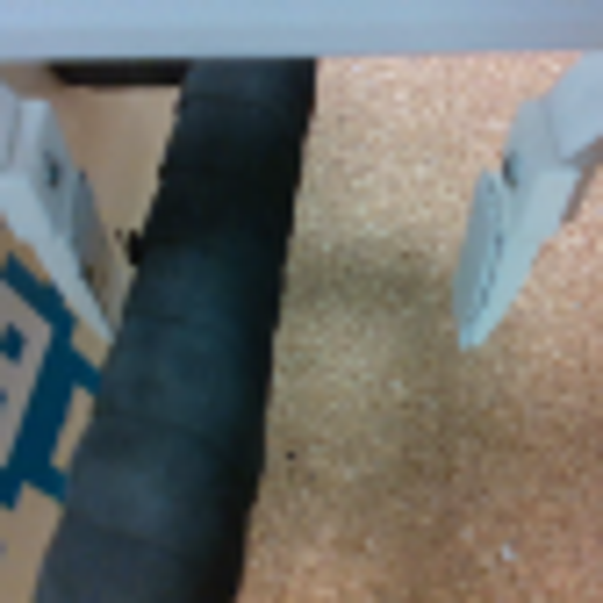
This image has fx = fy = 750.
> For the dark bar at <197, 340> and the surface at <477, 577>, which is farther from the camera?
the surface at <477, 577>
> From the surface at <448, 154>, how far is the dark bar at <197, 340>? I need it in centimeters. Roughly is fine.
22 cm
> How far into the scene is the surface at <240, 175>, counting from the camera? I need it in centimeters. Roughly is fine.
14 cm
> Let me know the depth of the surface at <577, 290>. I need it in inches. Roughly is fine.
11 in
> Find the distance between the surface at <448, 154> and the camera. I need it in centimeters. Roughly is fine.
32 cm
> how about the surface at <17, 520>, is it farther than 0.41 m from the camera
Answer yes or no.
no
